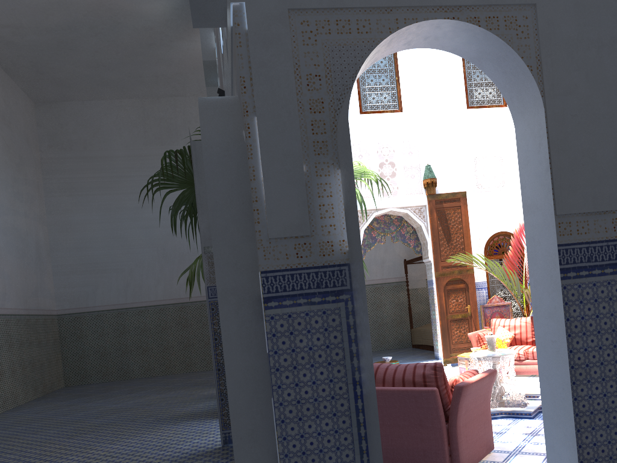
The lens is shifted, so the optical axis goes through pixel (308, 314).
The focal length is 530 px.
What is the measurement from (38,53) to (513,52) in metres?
8.39

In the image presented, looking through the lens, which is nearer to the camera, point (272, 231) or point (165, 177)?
point (272, 231)

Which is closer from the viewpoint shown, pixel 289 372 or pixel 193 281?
pixel 289 372

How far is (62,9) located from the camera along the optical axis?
6909mm

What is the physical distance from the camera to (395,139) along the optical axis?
7670mm

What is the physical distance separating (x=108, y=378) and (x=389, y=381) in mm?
7845

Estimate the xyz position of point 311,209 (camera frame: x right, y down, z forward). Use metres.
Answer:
(0.01, -0.35, 1.78)

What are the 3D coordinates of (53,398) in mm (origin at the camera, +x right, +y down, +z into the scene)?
(-3905, 1276, 8095)

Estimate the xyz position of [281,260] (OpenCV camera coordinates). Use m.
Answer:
(-0.09, -0.18, 1.76)

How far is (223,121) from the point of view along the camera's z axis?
1.84 metres

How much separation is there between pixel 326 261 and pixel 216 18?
130cm

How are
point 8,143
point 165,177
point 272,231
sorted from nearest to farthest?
1. point 272,231
2. point 165,177
3. point 8,143

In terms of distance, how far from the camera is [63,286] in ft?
31.7

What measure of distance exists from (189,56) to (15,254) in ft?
13.5

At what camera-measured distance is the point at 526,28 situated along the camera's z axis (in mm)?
1888

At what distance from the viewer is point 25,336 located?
8.10 meters

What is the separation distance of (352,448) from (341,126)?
3.50ft

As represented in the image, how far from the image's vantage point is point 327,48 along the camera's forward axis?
1.79 m

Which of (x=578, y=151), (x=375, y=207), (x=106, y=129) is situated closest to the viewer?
(x=578, y=151)

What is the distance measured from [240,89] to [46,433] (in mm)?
4618

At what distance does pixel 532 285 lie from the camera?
1.87 m

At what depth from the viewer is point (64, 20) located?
7140 millimetres

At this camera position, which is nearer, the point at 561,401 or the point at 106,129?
the point at 561,401
